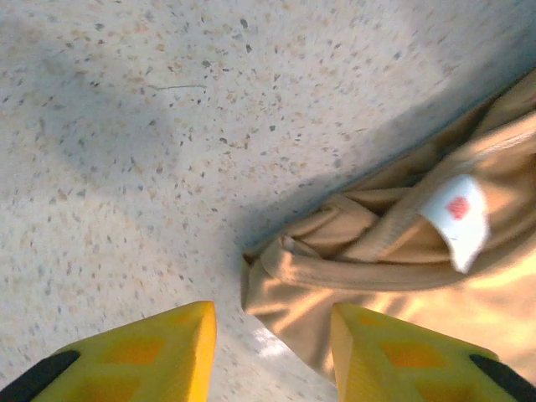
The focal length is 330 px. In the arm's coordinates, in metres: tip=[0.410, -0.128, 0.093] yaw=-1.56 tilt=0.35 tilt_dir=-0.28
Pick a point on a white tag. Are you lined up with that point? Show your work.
White tag: pixel (456, 220)
Where the gripper would land: (259, 255)
Offset right in the image ≈ 0.081 m
Offset up in the image ≈ 0.020 m
Image right, in the arm's axes = (cos(yaw), sin(yaw)) = (cos(-1.56), sin(-1.56)) = (0.011, -1.000)
Image up, in the arm's axes = (-sin(yaw), cos(yaw)) = (1.000, 0.011)
Move = offset right * image right + offset up * image up = 0.081 * (0.011, -1.000) + 0.020 * (1.000, 0.011) = (0.021, -0.081) m
Goal = tip + move = (0.410, -0.128) + (0.021, -0.081) = (0.431, -0.209) m
Length of the move = sqrt(0.021^2 + (-0.081)^2) = 0.084 m
Lined up (within 0.02 m)? 0.084 >= 0.02, so no
